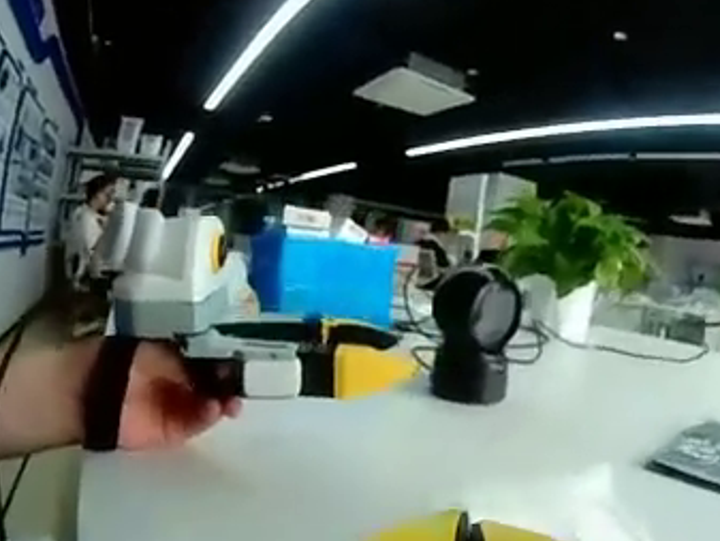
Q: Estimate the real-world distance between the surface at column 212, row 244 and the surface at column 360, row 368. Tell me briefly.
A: approx 11.7 cm
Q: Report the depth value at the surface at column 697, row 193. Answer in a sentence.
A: Its depth is about 428.8 cm.
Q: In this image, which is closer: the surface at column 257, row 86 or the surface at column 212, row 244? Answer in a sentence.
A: Pretty sure it's the surface at column 212, row 244.
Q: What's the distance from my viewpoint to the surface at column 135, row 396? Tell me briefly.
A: Somewhere near 25.4 cm.
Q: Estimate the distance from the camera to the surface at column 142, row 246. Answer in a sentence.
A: It's 23.9 cm away.
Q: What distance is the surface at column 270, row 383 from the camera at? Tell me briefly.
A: Estimated at 24.4 cm.
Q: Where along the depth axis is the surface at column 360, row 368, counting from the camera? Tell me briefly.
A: Looks like 25.3 cm.
